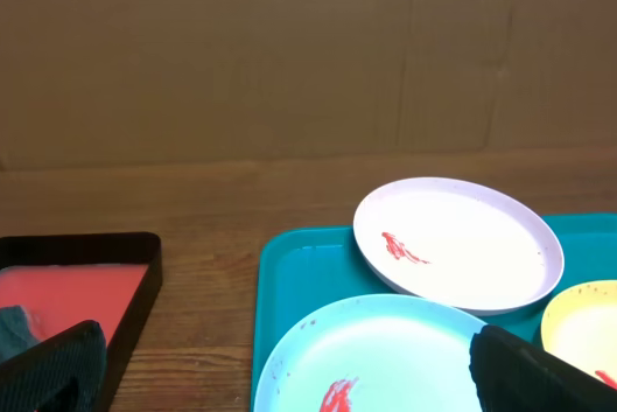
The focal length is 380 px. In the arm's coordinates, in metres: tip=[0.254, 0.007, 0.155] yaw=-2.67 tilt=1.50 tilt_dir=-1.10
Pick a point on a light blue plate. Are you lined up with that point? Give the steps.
Light blue plate: at (383, 341)
Spot straight below the gripper: below the image
Gap right in the image: about 0.068 m
Gap up in the image: about 0.133 m
Image right, in the arm's axes = (cos(yaw), sin(yaw)) = (cos(-2.67), sin(-2.67)) = (-0.891, -0.454)
Image up, in the arm's axes = (-sin(yaw), cos(yaw)) = (0.454, -0.891)
Move = gap right * image right + gap up * image up = 0.068 * (-0.891, -0.454) + 0.133 * (0.454, -0.891) = (0.000, -0.149) m
Target = tip + move = (0.254, 0.007) + (0.000, -0.149) = (0.254, -0.142) m
Length of the move = sqrt(0.000^2 + (-0.149)^2) = 0.149 m
Lined up (within 0.02 m)? 0.149 >= 0.02, so no
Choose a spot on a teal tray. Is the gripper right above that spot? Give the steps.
Teal tray: at (315, 272)
Spot straight below the gripper: below the image
Gap right in the image: about 0.021 m
Gap up in the image: about 0.219 m
Image right, in the arm's axes = (cos(yaw), sin(yaw)) = (cos(-2.67), sin(-2.67)) = (-0.891, -0.454)
Image up, in the arm's axes = (-sin(yaw), cos(yaw)) = (0.454, -0.891)
Move = gap right * image right + gap up * image up = 0.021 * (-0.891, -0.454) + 0.219 * (0.454, -0.891) = (0.081, -0.205) m
Target = tip + move = (0.254, 0.007) + (0.081, -0.205) = (0.335, -0.198) m
Length of the move = sqrt(0.081^2 + (-0.205)^2) = 0.220 m
Lined up (within 0.02 m)? 0.220 >= 0.02, so no
